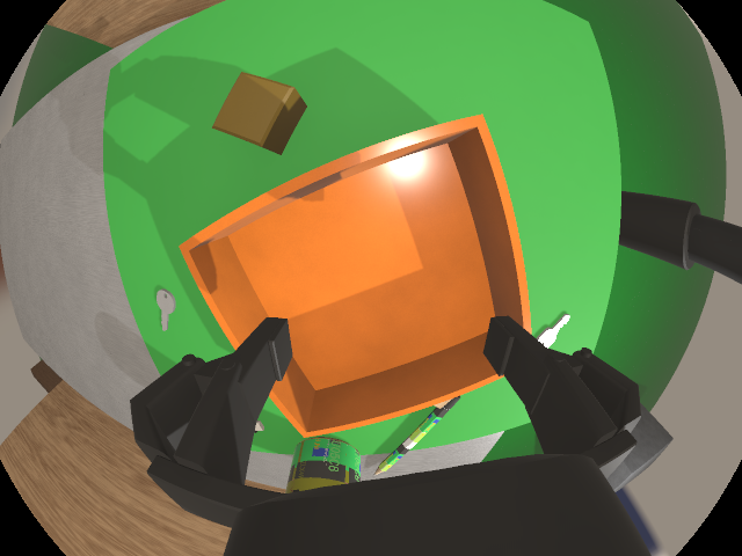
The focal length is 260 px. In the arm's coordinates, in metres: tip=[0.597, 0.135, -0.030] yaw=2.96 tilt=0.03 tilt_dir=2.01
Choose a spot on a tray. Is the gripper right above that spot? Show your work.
Tray: at (373, 276)
Going straight down, the gripper lands at: (382, 290)
Offset right in the image: about -0.005 m
Offset up in the image: about 0.009 m
Image right, in the arm's axes = (cos(yaw), sin(yaw)) = (cos(2.96), sin(2.96)) = (-0.984, 0.181)
Image up, in the arm's axes = (-sin(yaw), cos(yaw)) = (-0.181, -0.984)
Move = offset right * image right + offset up * image up = -0.005 * (-0.984, 0.181) + 0.009 * (-0.181, -0.984) = (0.003, -0.010) m
New position = tip + move = (0.597, 0.135) + (0.003, -0.010) = (0.600, 0.125) m
Distance to move = sqrt(0.003^2 + (-0.010)^2) = 0.010 m
Lined up (within 0.02 m)? 0.010 < 0.02, so yes
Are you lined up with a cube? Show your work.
Cube: at (261, 111)
Going straight down, the gripper lands at: (382, 290)
Offset right in the image: about -0.060 m
Offset up in the image: about 0.100 m
Image right, in the arm's axes = (cos(yaw), sin(yaw)) = (cos(2.96), sin(2.96)) = (-0.984, 0.181)
Image up, in the arm's axes = (-sin(yaw), cos(yaw)) = (-0.181, -0.984)
Move = offset right * image right + offset up * image up = -0.060 * (-0.984, 0.181) + 0.100 * (-0.181, -0.984) = (0.041, -0.109) m
New position = tip + move = (0.597, 0.135) + (0.041, -0.109) = (0.638, 0.026) m
Distance to move = sqrt(0.041^2 + (-0.109)^2) = 0.116 m
Lined up (within 0.02 m)? 0.116 >= 0.02, so no
